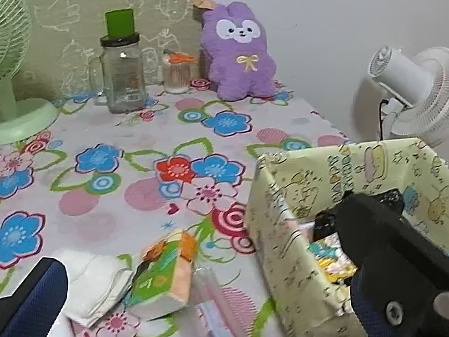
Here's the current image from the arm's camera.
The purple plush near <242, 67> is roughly 118 mm across.
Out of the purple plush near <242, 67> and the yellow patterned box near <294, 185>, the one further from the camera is the purple plush.
